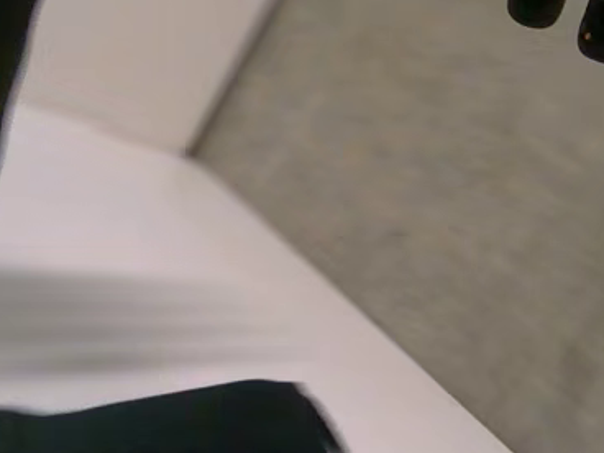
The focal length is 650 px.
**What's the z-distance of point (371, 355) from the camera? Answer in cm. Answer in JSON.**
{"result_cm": 65.4}

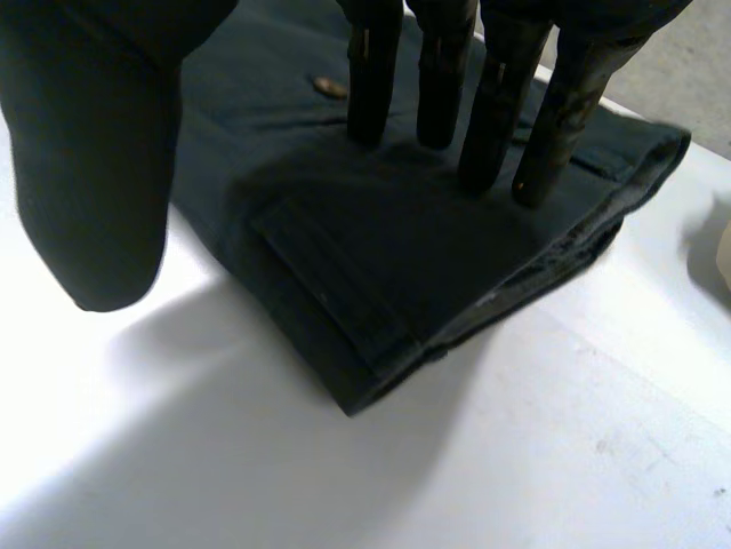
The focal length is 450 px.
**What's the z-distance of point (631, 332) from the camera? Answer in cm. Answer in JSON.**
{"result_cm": 20.5}

